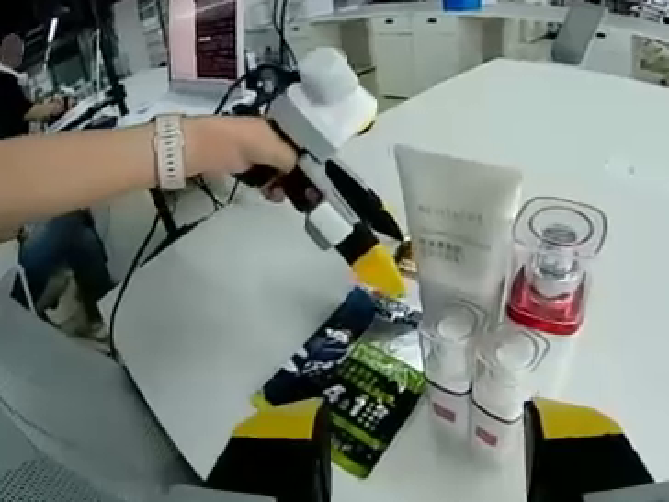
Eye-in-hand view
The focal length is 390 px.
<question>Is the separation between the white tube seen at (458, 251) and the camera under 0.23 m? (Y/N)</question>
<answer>Y</answer>
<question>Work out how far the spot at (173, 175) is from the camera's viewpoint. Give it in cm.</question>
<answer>27.7</answer>
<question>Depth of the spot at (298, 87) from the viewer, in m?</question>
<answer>0.275</answer>
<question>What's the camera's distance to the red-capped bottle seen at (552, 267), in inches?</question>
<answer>5.5</answer>
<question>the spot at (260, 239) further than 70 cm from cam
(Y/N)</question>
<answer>N</answer>
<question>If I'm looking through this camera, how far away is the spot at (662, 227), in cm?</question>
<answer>31.5</answer>
